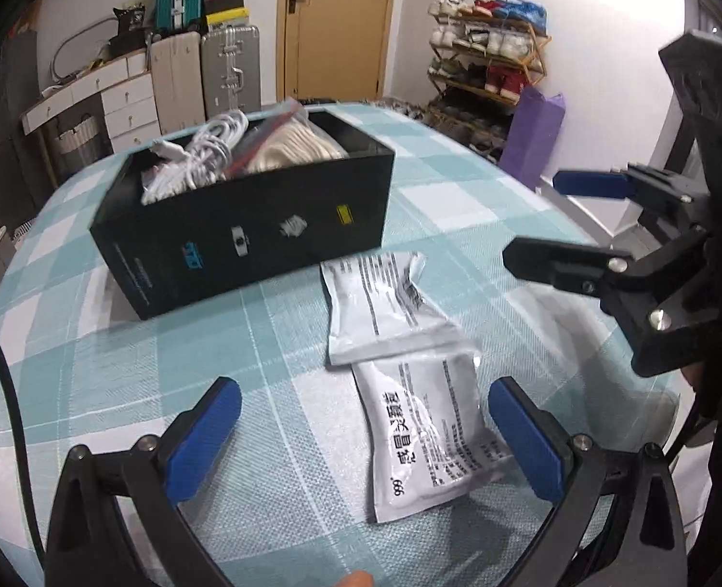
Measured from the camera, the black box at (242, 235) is 5.9 inches away.
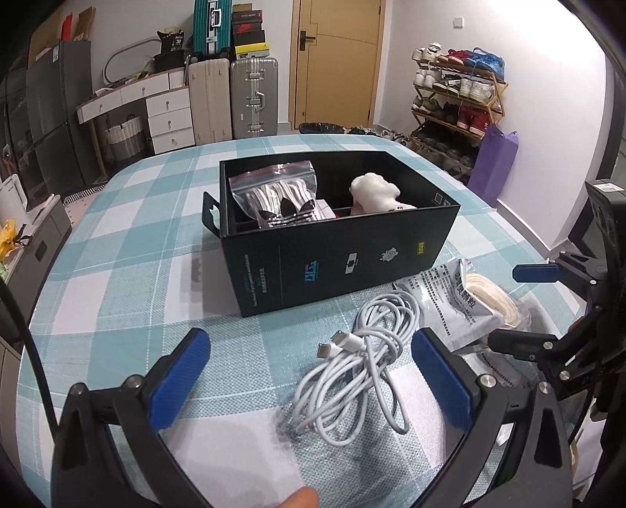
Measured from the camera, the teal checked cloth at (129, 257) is 7.8 inches away.
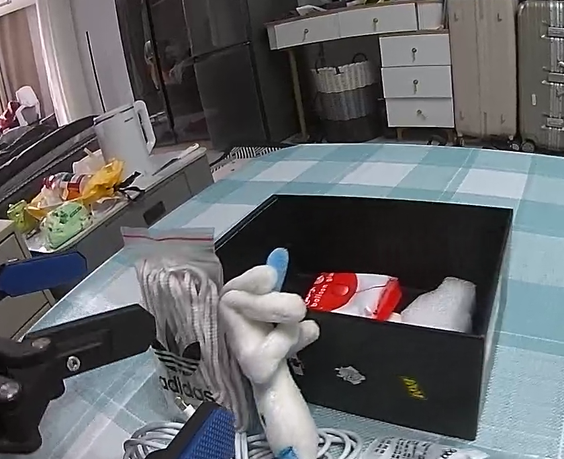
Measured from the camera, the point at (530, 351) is 8.1 inches away.
